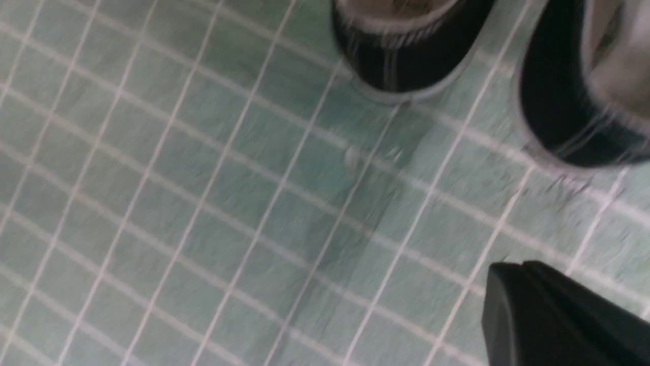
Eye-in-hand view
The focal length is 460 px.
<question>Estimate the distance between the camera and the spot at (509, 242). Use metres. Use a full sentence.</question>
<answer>The range from the camera to the spot at (509, 242) is 0.273 m.</answer>
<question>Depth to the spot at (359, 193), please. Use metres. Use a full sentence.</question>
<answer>The estimated depth of the spot at (359, 193) from the camera is 0.294 m.</answer>
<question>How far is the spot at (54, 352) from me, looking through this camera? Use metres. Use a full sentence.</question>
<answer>Measured from the camera, the spot at (54, 352) is 0.345 m away.</answer>
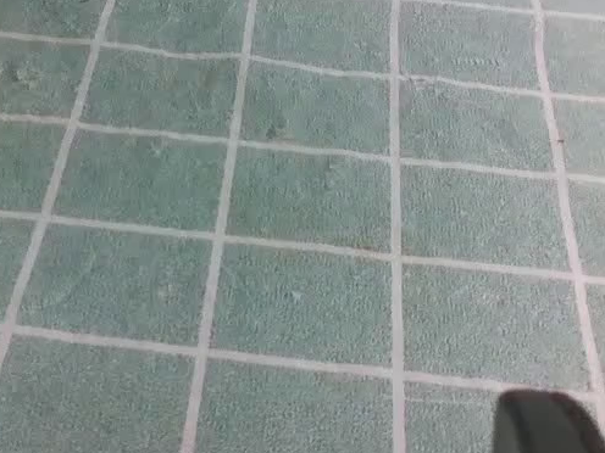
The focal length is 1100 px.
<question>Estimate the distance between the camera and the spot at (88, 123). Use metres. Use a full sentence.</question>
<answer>The range from the camera to the spot at (88, 123) is 0.308 m.</answer>
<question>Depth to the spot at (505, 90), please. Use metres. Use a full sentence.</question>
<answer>The estimated depth of the spot at (505, 90) from the camera is 0.337 m.</answer>
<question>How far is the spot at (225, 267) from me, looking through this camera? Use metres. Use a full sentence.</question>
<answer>Measured from the camera, the spot at (225, 267) is 0.274 m away.</answer>
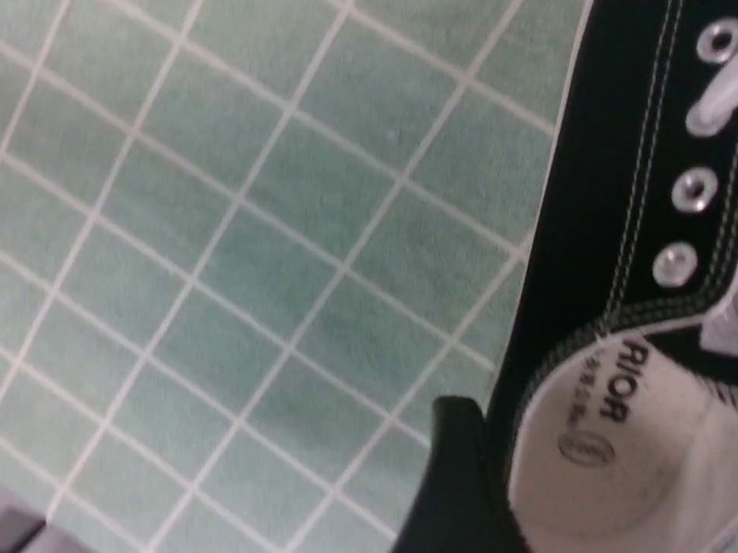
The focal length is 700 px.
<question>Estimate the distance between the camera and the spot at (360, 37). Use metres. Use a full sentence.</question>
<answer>The range from the camera to the spot at (360, 37) is 0.222 m.</answer>
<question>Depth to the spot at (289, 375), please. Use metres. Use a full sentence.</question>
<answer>The estimated depth of the spot at (289, 375) from the camera is 0.249 m.</answer>
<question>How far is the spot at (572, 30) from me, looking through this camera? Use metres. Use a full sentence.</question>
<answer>Measured from the camera, the spot at (572, 30) is 0.208 m away.</answer>
